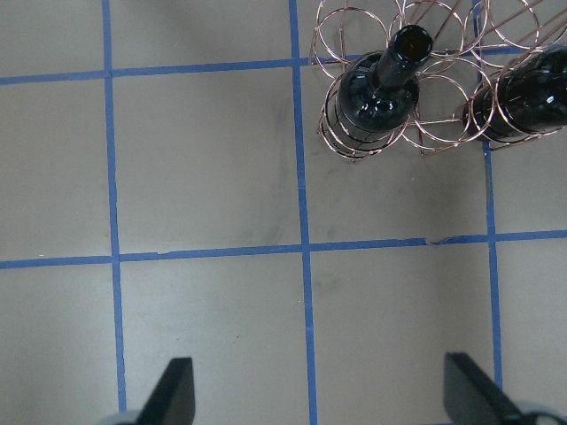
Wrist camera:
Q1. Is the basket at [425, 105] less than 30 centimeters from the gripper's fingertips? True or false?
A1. false

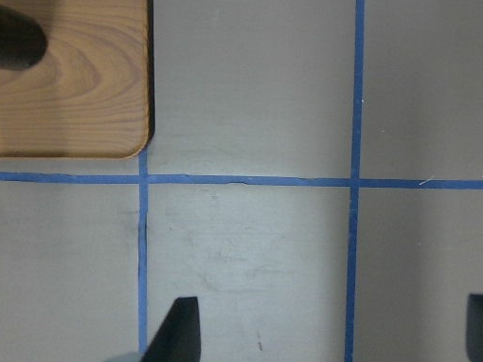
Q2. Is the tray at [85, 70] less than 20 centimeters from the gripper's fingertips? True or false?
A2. false

